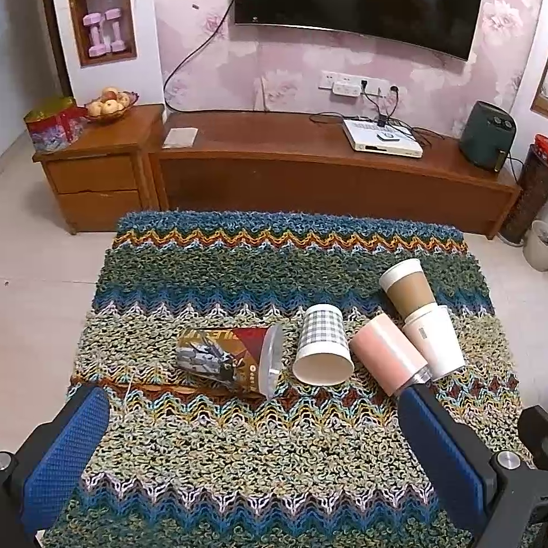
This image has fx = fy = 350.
Question: The gripper is over the brown cup near (406, 286) and must go to the white cup near (322, 362). Which way across the image should it move, left or right?
Answer: left

Question: If a laser pointer held at the brown cup near (406, 286) put its dot on the white cup near (322, 362), in which direction across the image was it shining, left or right?
Answer: left

